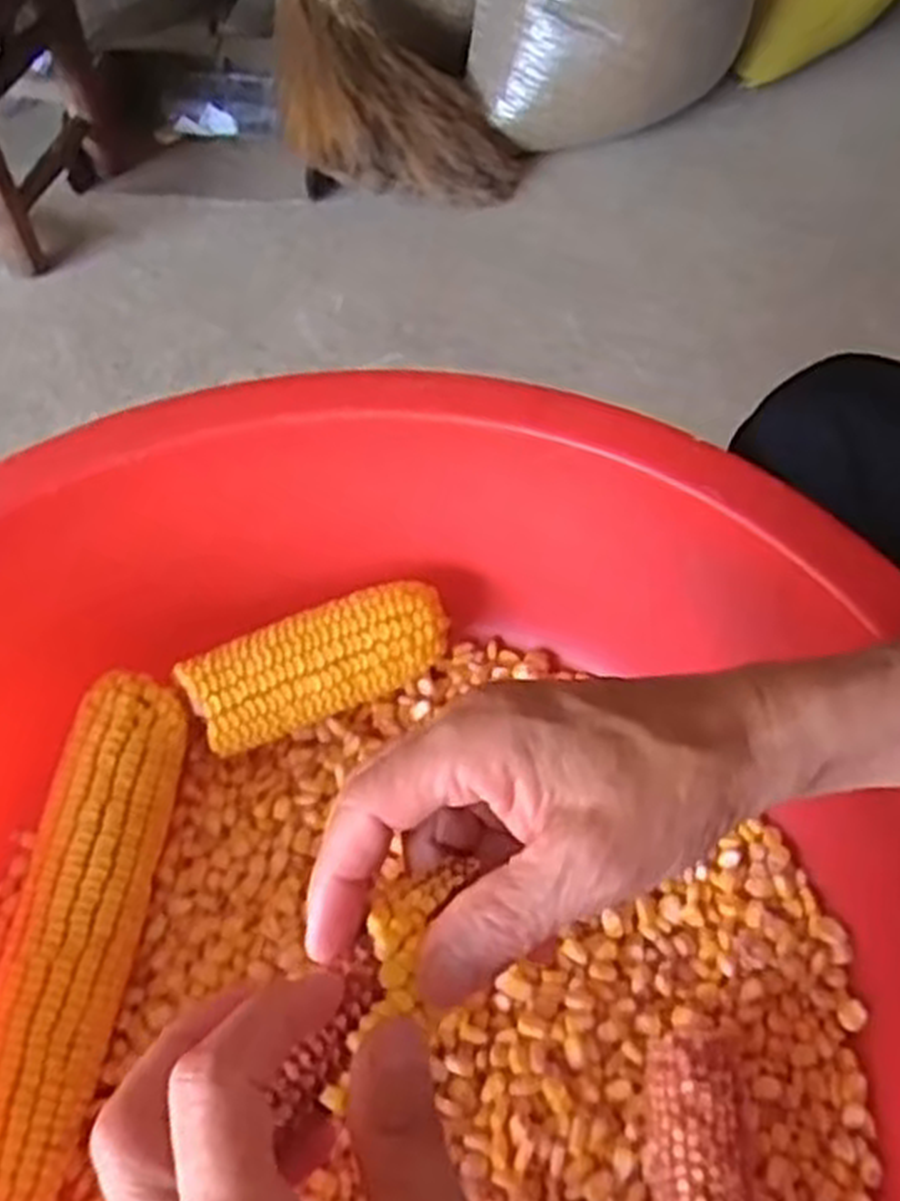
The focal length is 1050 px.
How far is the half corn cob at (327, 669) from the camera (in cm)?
51.2
